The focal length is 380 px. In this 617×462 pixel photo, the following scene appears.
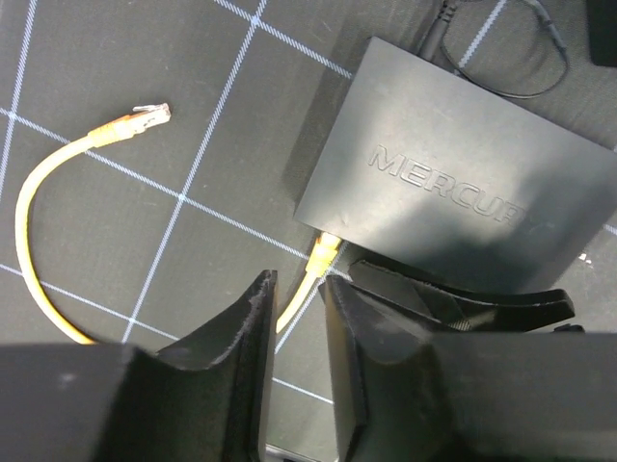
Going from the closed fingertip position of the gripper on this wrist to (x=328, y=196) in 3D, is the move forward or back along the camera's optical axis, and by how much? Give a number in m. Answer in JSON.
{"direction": "forward", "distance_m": 0.053}

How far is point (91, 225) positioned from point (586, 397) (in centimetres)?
26.7

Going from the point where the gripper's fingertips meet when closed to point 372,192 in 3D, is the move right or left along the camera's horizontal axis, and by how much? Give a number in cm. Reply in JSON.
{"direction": "right", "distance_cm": 3.7}

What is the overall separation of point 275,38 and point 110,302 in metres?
0.208

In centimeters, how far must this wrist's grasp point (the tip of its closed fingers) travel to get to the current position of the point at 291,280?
10.7

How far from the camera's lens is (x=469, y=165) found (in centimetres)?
19.2

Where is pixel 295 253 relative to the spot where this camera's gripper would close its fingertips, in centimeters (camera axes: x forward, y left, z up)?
(9.7, 0.6, 0.5)

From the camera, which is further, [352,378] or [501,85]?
[501,85]

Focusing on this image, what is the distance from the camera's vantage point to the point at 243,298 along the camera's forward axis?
0.366 feet

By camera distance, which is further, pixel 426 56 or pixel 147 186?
pixel 147 186

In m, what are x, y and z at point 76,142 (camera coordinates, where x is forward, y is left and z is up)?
(0.203, 0.126, 0.049)

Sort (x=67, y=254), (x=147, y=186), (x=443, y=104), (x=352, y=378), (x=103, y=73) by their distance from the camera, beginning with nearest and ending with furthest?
(x=352, y=378), (x=443, y=104), (x=103, y=73), (x=147, y=186), (x=67, y=254)

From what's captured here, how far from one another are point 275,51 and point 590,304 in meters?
0.261

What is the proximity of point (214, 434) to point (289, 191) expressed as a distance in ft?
0.583

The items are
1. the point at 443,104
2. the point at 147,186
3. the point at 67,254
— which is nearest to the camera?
the point at 443,104

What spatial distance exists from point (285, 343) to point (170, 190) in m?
0.135

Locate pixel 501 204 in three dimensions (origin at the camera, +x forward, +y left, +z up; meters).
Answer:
(0.201, -0.103, 0.015)

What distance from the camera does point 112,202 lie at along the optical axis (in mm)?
234

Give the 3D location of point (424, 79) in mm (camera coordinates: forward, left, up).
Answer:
(176, -54, 72)

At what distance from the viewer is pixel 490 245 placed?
21.1 cm

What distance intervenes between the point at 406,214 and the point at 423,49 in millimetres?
85

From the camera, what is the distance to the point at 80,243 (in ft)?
0.812

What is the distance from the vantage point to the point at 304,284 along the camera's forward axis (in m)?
0.243

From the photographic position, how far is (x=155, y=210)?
0.236 m

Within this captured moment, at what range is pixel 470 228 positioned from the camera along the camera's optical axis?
8.16 inches

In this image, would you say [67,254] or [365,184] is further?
[67,254]

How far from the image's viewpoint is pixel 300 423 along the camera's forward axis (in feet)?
1.031
